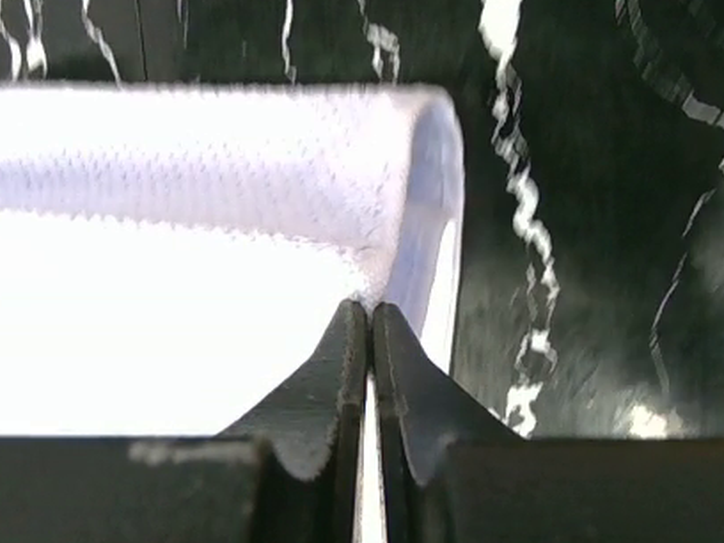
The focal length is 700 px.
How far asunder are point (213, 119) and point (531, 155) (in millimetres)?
95

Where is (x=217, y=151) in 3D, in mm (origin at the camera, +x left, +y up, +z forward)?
(42, 35, 201)

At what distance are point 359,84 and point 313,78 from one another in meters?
0.016

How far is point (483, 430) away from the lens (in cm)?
8.2

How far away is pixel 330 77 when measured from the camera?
0.216m

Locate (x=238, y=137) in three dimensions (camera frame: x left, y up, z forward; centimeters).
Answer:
(3.6, 3.9, 20.0)

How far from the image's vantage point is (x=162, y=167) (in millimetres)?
206

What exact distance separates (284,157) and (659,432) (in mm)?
136

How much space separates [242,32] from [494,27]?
0.083 metres

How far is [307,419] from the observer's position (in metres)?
0.086

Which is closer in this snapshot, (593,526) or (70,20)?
(593,526)

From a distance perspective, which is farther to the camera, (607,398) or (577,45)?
(607,398)

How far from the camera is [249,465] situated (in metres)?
0.036

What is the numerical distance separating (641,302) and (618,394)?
30 mm

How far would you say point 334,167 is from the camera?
0.183 m

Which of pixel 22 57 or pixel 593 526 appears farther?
pixel 22 57

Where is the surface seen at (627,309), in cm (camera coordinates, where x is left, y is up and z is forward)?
(-7.7, -1.1, 20.1)

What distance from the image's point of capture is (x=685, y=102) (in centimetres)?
18.1

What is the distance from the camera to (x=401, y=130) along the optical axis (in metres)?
0.177

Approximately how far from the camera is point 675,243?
0.628ft

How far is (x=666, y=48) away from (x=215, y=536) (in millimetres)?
186

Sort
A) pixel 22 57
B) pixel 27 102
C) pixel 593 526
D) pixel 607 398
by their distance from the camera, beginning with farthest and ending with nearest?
1. pixel 22 57
2. pixel 27 102
3. pixel 607 398
4. pixel 593 526

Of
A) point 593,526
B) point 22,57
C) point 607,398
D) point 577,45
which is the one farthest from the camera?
point 22,57
